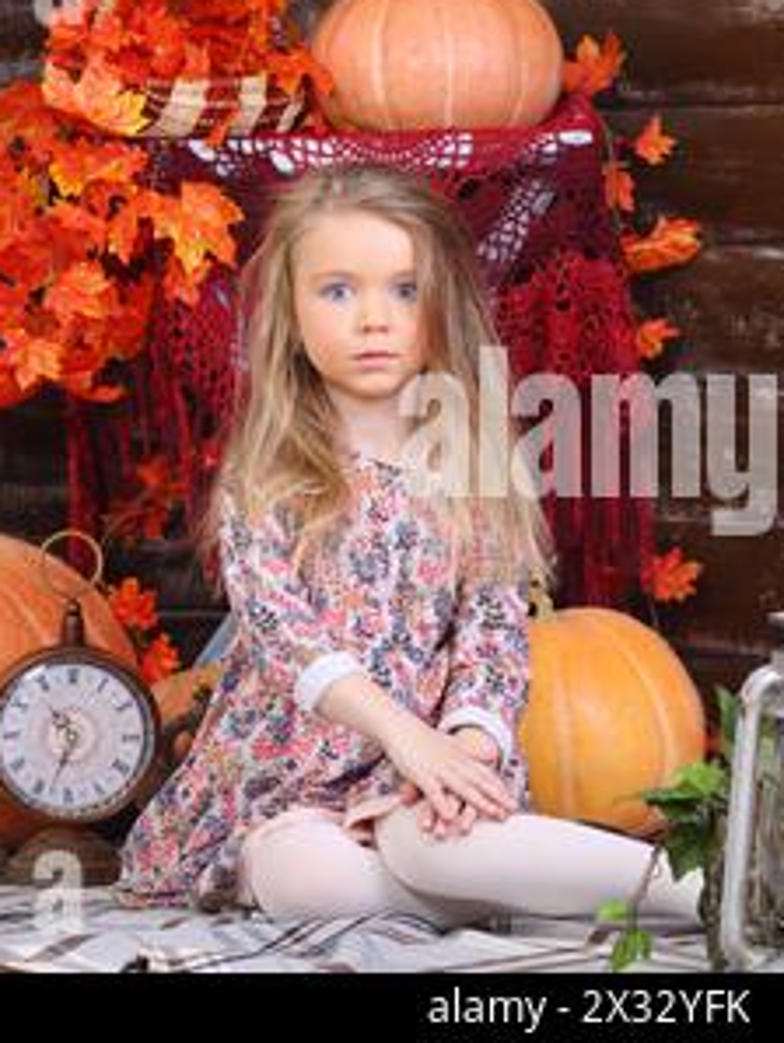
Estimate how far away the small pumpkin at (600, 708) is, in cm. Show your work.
Edge pixels: (611, 608), (611, 830)
True span ≈ 29.7 cm
Apparent span = 830 - 608 = 222 px
Focal length ≈ 3070 px
Distance = focal length * true span / apparent span = 3070 * 29.7 / 222 = 410.7 cm
